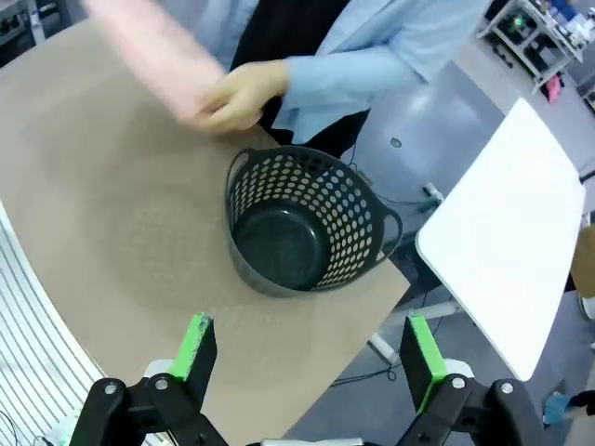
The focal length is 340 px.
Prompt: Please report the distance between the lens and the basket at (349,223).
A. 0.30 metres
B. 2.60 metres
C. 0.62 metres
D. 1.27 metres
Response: C.

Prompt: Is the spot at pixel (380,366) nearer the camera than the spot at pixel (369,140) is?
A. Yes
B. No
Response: A.

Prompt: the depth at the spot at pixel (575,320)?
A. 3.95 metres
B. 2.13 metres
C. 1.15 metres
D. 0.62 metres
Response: B.

